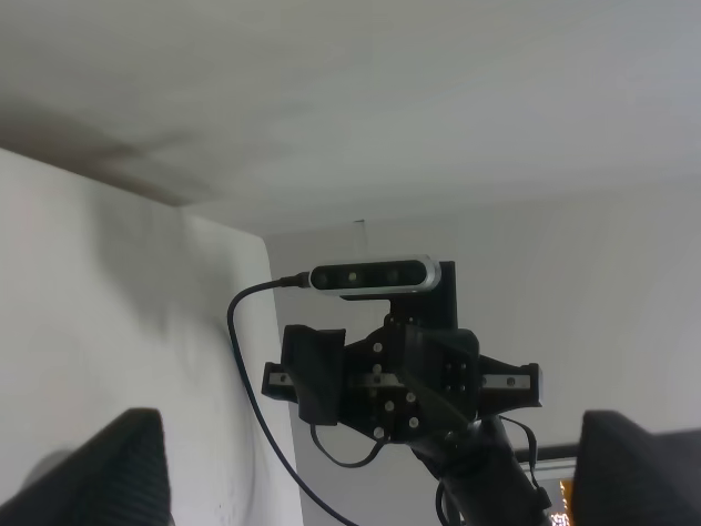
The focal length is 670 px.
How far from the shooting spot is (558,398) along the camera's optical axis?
1012mm

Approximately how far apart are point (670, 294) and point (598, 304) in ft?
0.352

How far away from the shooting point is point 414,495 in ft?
3.117

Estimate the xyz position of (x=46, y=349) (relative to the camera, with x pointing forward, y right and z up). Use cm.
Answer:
(29.9, -13.4, -3.8)

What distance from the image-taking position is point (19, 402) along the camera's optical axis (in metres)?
0.275

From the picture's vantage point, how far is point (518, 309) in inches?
39.60

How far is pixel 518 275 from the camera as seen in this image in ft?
3.290

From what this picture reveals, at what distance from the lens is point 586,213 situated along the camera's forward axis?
0.999m

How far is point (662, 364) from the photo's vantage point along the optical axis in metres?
1.013

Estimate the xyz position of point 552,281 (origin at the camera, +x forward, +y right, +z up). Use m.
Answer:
(1.005, 0.300, -0.027)

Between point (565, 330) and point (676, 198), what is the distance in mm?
252

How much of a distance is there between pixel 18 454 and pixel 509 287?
2.696ft

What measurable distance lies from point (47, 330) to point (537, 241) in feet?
2.666

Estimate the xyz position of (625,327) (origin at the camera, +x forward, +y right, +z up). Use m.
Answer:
(1.011, 0.408, -0.096)

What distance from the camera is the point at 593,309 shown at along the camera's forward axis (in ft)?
3.309

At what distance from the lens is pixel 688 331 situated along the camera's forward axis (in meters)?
1.012
